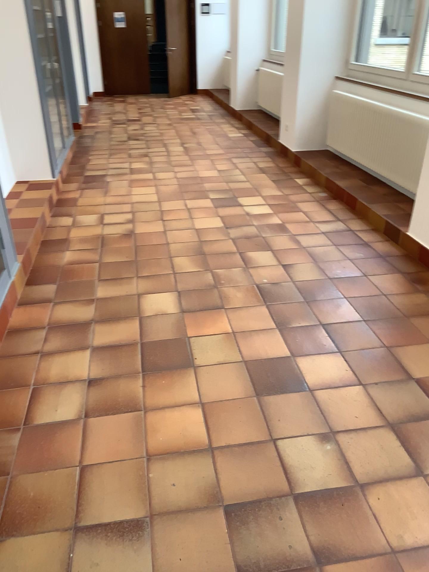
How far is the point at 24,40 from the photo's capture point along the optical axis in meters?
4.05

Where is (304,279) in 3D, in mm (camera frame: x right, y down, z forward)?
(592, -3, 3105)

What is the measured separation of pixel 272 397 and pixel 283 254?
5.00 feet

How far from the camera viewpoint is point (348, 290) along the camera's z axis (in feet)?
9.77

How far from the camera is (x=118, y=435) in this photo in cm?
191

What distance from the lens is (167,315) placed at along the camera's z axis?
8.93 feet

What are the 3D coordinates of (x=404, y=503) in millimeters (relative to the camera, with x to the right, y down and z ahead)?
(661, 772, 1639)

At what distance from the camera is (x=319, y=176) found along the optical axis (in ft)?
16.4

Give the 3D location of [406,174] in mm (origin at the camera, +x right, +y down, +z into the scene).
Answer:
(1668, -911, 4090)

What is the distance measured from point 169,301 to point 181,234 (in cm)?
105

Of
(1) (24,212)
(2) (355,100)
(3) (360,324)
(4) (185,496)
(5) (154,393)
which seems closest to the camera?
(4) (185,496)

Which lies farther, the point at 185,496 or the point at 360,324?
the point at 360,324

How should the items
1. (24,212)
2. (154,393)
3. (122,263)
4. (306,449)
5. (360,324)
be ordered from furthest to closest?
1. (24,212)
2. (122,263)
3. (360,324)
4. (154,393)
5. (306,449)

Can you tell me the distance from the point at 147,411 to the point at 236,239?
1928mm

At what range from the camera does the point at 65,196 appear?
4570 millimetres

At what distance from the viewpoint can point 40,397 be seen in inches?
83.0

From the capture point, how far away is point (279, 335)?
255 cm

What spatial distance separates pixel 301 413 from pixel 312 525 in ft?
1.70

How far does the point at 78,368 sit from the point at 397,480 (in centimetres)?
148

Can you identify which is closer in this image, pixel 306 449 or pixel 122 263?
pixel 306 449

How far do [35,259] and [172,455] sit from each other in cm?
206

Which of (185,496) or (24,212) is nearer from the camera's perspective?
(185,496)

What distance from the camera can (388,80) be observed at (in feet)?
14.9
